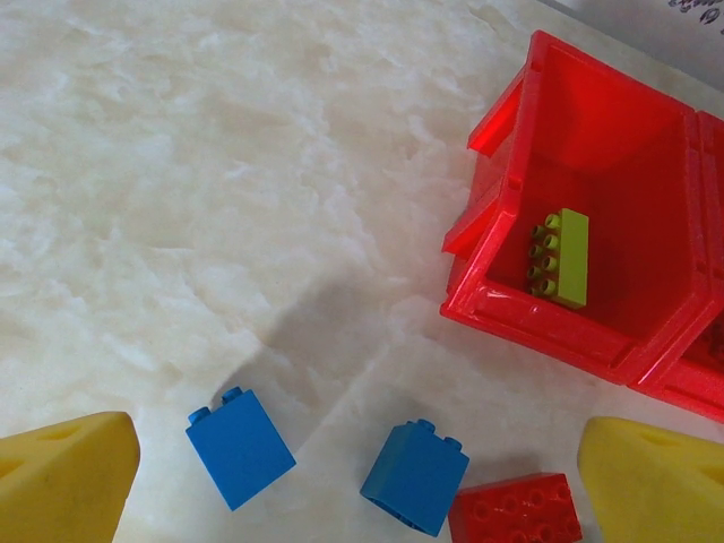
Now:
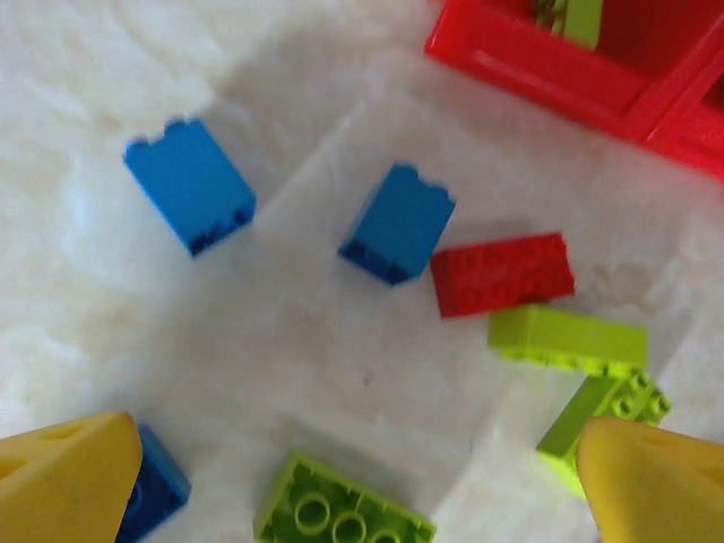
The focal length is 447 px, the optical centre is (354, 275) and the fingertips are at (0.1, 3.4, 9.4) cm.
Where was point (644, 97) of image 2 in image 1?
[630, 354]
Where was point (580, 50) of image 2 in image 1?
[571, 314]
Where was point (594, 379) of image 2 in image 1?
out of view
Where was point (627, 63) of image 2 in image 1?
[612, 326]
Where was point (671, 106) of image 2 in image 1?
[655, 362]
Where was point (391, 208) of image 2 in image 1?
[412, 467]
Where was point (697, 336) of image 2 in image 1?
out of view
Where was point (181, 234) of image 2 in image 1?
[225, 496]
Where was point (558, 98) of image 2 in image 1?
[555, 348]
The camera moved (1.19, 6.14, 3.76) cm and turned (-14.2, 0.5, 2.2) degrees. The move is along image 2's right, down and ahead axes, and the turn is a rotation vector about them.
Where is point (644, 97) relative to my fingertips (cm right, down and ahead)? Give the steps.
Match in image 1: (630, 354)
Lens distortion: small
Without the rotation = (630, 354) rotated by (14.2, -0.5, -2.2) degrees = (623, 232)
Disparity in y = 232 - 97 = 135 px
Pixels from centre = 232 - 275 = -43 px
Depth = (focal length * move down - pixels from centre * move ahead) / disparity = (447 * 6.14 - (-43) * 3.76) / 135 = (2744.58 - (-161.68)) / 135 = 2906.26 / 135 = 21.5 cm
Right of the camera ≈ 14.2 cm
Down from the camera ≈ -8.7 cm
Offset = (right, down, depth) - fingertips = (14.2, -8.7, 21.5) - (0.1, 3.4, 9.4) = (14.1, -12.1, 12.1) cm
Between the fingers? no
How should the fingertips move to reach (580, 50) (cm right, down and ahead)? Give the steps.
Match in image 1: (571, 314)
Lens distortion: small
Without the rotation = (571, 314) rotated by (14.2, -0.5, -2.2) degrees = (568, 194)
Disparity in y = 194 - 50 = 144 px
Pixels from centre = 194 - 275 = -81 px
Depth = (focal length * move down - pixels from centre * move ahead) / disparity = (447 * 6.14 - (-81) * 3.76) / 144 = (2744.58 - (-304.56)) / 144 = 3049.14 / 144 = 21.2 cm
Right of the camera ≈ 11.0 cm
Down from the camera ≈ -10.9 cm
Offset = (right, down, depth) - fingertips = (11.0, -10.9, 21.2) - (0.1, 3.4, 9.4) = (10.9, -14.3, 11.8) cm
Between the fingers? no
